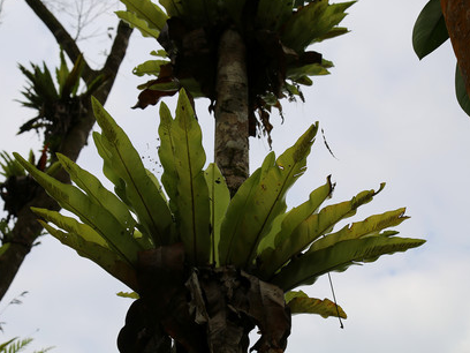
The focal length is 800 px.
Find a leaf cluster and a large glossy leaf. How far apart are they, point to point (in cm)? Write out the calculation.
Leaf cluster: at (209, 212), depth ≈ 321.9 cm
Large glossy leaf: at (187, 178), depth ≈ 319.4 cm
Difference in the image plane ≈ 16.6 cm
Depth difference = 321.9 - 319.4 = 2.5 cm
Total distance = sqrt(difference in the image plane^2 + depth difference^2) = sqrt(16.6^2 + 2.5^2) = 16.8 cm
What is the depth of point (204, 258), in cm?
323.1
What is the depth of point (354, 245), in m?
3.26
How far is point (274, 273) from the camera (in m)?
3.32
